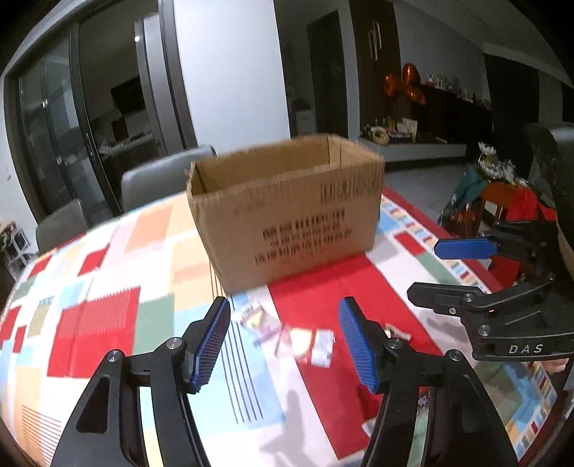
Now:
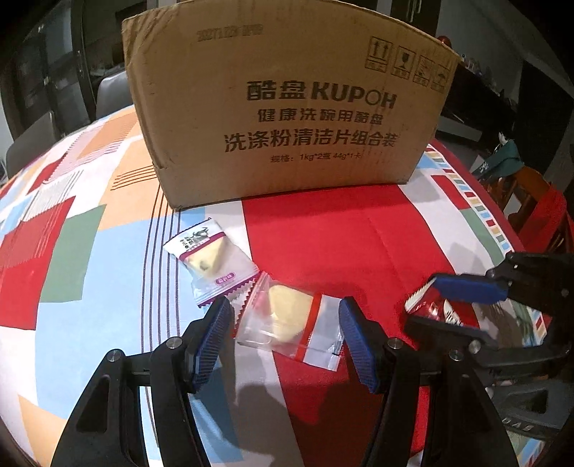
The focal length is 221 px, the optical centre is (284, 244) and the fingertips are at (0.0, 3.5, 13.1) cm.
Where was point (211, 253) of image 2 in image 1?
[256, 318]
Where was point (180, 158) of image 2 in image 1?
[231, 270]
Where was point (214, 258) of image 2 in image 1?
[258, 320]
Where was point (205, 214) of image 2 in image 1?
[247, 296]
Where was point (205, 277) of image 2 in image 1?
[255, 330]
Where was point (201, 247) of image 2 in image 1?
[251, 316]
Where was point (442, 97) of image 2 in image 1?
[378, 195]
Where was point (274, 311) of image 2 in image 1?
[294, 342]
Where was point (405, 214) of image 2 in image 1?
[368, 275]
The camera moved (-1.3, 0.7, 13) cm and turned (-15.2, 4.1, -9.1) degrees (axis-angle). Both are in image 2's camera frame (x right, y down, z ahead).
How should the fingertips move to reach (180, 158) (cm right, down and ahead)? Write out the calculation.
Same point in image 1: (231, 270)
Lens distortion: too large to triangulate
Depth by eye: about 12.6 cm
Right of the camera: about -6.8 cm
Down from the camera: about -5.6 cm
Offset = (right, down, depth) - fingertips = (-6.8, -5.6, 12.6) - (0.0, 3.5, 13.1) = (-6.8, -9.1, -0.5) cm
If I closed now, would that point be between the fingertips? no
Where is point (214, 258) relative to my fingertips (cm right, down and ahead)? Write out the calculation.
Same point in image 1: (258, 320)
Lens distortion: small
Without the rotation = (258, 320) rotated by (15.2, -4.1, 9.1) degrees = (237, 253)
Shift in x = 237 - 214 = 23 px
Pixels from centre = 237 - 284 = -47 px
Depth = (focal length * move right - pixels from centre * move ahead) / shift = (221 * (-1.3) - (-47) * 13) / 23 = (-287.3 - (-611)) / 23 = 323.7 / 23 = 14.1 cm
Right of the camera = (x - centre x) * depth / focal length = (214 - 284) * 14.1 / 221 = -4.5 cm
Down from the camera = (y - centre y) * depth / focal length = (258 - 244) * 14.1 / 221 = 0.9 cm
Offset = (right, down, depth) - fingertips = (-4.5, 0.9, 14.1) - (0.0, 3.5, 13.1) = (-4.5, -2.6, 1.0) cm
If I closed now, would that point be between the fingertips? no
